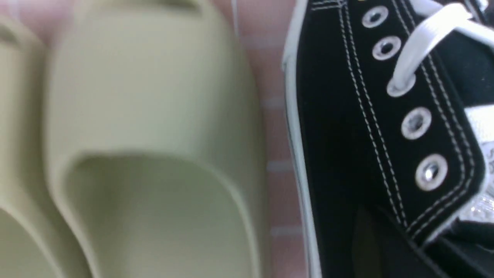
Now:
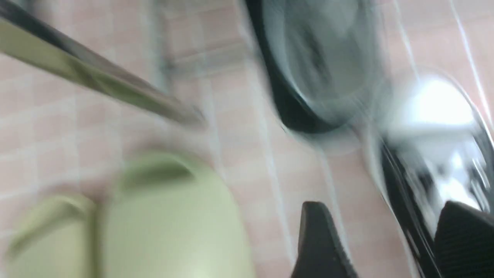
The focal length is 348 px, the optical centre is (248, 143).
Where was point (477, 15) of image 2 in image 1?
out of view
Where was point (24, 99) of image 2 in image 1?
out of view
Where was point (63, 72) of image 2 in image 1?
out of view
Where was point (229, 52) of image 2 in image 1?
out of view
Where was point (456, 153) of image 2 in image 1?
out of view
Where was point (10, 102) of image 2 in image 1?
out of view
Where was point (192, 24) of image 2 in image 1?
out of view
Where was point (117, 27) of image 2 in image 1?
out of view
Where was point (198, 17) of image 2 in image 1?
out of view
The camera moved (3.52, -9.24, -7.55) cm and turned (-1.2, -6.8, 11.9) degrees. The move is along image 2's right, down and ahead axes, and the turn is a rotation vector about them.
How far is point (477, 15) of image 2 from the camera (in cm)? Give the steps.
In image 1: out of view, so can't triangulate
Depth ≈ 31.8 cm
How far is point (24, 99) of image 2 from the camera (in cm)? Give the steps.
In image 1: out of view, so can't triangulate
Depth ≈ 37.2 cm
